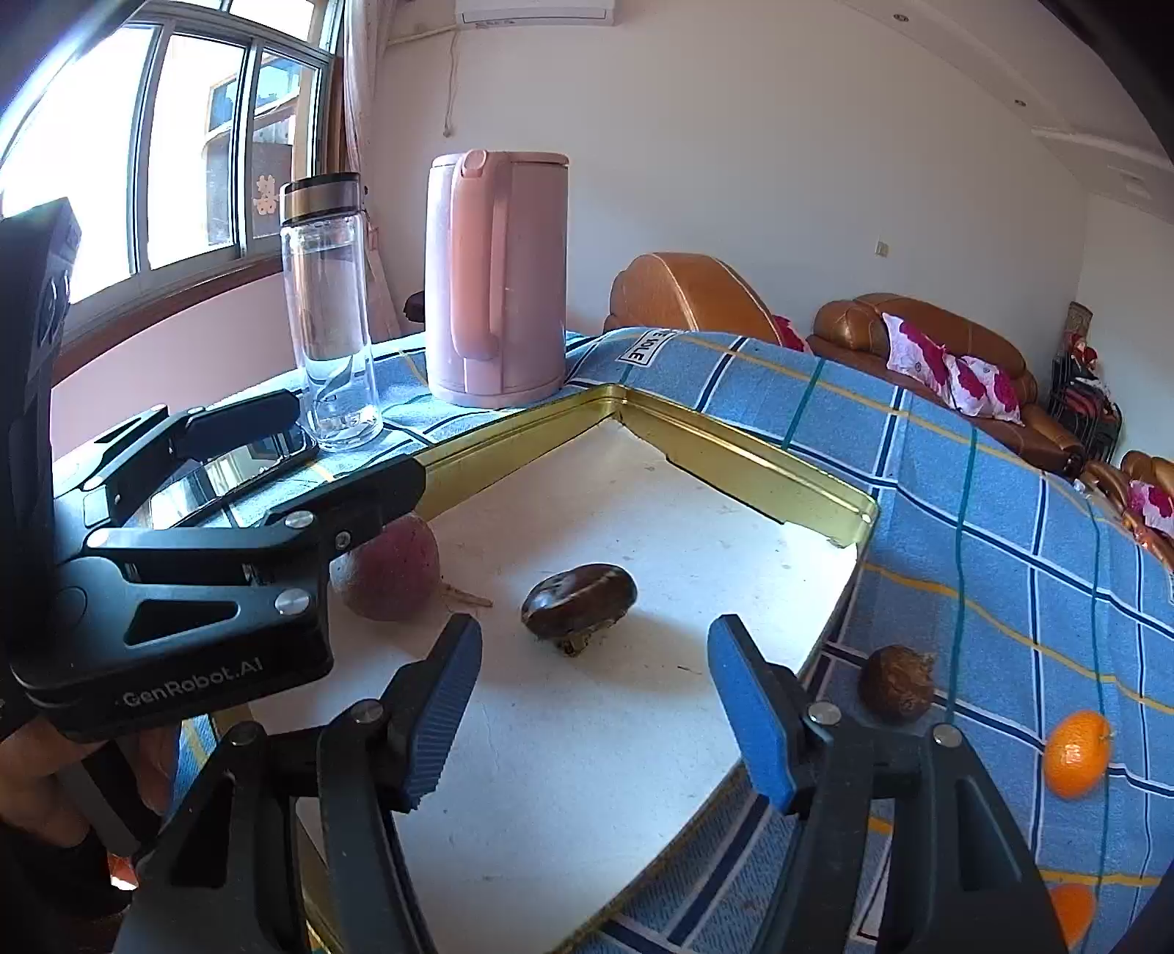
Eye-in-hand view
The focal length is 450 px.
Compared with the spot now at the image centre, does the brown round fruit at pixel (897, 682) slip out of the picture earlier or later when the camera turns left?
earlier

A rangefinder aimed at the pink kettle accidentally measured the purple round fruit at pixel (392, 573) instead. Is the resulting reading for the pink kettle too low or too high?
too low

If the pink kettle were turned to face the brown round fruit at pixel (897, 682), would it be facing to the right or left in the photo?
right

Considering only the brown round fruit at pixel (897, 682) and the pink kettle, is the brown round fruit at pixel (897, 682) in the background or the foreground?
the foreground

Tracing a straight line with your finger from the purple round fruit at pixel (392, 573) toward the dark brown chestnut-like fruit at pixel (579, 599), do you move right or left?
right

